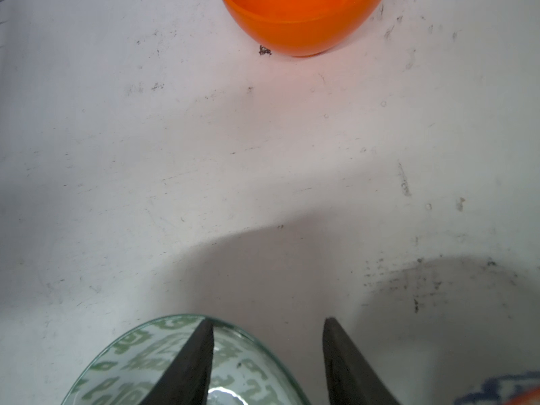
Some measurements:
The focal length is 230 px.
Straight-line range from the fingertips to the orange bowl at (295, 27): 0.142 m.
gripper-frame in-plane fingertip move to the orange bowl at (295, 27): 0.014 m right; 0.111 m up.
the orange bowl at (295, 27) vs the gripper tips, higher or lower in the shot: Higher.
